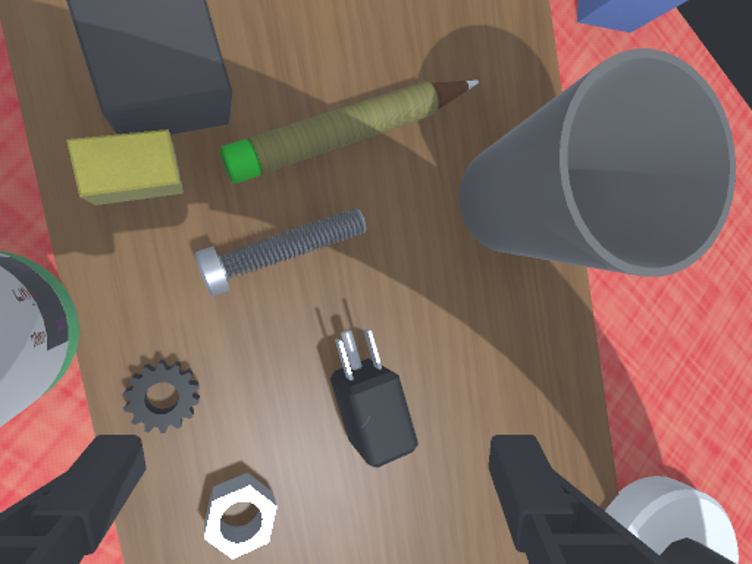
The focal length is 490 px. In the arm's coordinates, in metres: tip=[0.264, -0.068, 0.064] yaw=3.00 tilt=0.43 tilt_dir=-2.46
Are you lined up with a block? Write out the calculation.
Block: pixel (125, 166)
Going straight down, the gripper lands at: (263, 357)
Gap right in the picture: about -0.049 m
Gap up in the picture: about 0.073 m
Picture right, in the arm's axes = (cos(yaw), sin(yaw)) = (cos(3.00), sin(3.00)) = (-0.990, 0.141)
Picture up, in the arm's axes = (-sin(yaw), cos(yaw)) = (-0.141, -0.990)
Move = gap right * picture right + gap up * picture up = -0.049 * (-0.990, 0.141) + 0.073 * (-0.141, -0.990) = (0.038, -0.079) m
Target = tip + move = (0.264, -0.068) + (0.038, -0.079) = (0.302, -0.147) m
Length of the move = sqrt(0.038^2 + (-0.079)^2) = 0.088 m
Lined up (within 0.02 m)? 0.088 >= 0.02, so no
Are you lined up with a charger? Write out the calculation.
Charger: pixel (372, 404)
Going straight down, the gripper lands at: (263, 357)
Gap right in the picture: about 0.037 m
Gap up in the picture: about -0.015 m
Picture right, in the arm's axes = (cos(yaw), sin(yaw)) = (cos(3.00), sin(3.00)) = (-0.990, 0.141)
Picture up, in the arm's axes = (-sin(yaw), cos(yaw)) = (-0.141, -0.990)
Move = gap right * picture right + gap up * picture up = 0.037 * (-0.990, 0.141) + (-0.015) * (-0.141, -0.990) = (-0.035, 0.020) m
Target = tip + move = (0.264, -0.068) + (-0.035, 0.020) = (0.229, -0.048) m
Length of the move = sqrt((-0.035)^2 + 0.020^2) = 0.040 m
Lined up (within 0.02 m)? 0.040 >= 0.02, so no
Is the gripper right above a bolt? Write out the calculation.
Bolt: pixel (276, 248)
Going straight down, the gripper lands at: (263, 357)
Gap right in the picture: about 0.005 m
Gap up in the picture: about 0.046 m
Picture right, in the arm's axes = (cos(yaw), sin(yaw)) = (cos(3.00), sin(3.00)) = (-0.990, 0.141)
Picture up, in the arm's axes = (-sin(yaw), cos(yaw)) = (-0.141, -0.990)
Move = gap right * picture right + gap up * picture up = 0.005 * (-0.990, 0.141) + 0.046 * (-0.141, -0.990) = (-0.011, -0.045) m
Target = tip + move = (0.264, -0.068) + (-0.011, -0.045) = (0.253, -0.113) m
Length of the move = sqrt((-0.011)^2 + (-0.045)^2) = 0.046 m
Lined up (within 0.02 m)? 0.046 >= 0.02, so no
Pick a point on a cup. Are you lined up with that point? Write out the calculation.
Cup: pixel (619, 172)
Going straight down, the gripper lands at: (263, 357)
Gap right in the picture: about 0.147 m
Gap up in the picture: about 0.081 m
Picture right, in the arm's axes = (cos(yaw), sin(yaw)) = (cos(3.00), sin(3.00)) = (-0.990, 0.141)
Picture up, in the arm's axes = (-sin(yaw), cos(yaw)) = (-0.141, -0.990)
Move = gap right * picture right + gap up * picture up = 0.147 * (-0.990, 0.141) + 0.081 * (-0.141, -0.990) = (-0.157, -0.059) m
Target = tip + move = (0.264, -0.068) + (-0.157, -0.059) = (0.107, -0.127) m
Length of the move = sqrt((-0.157)^2 + (-0.059)^2) = 0.168 m
Lined up (within 0.02 m)? 0.168 >= 0.02, so no
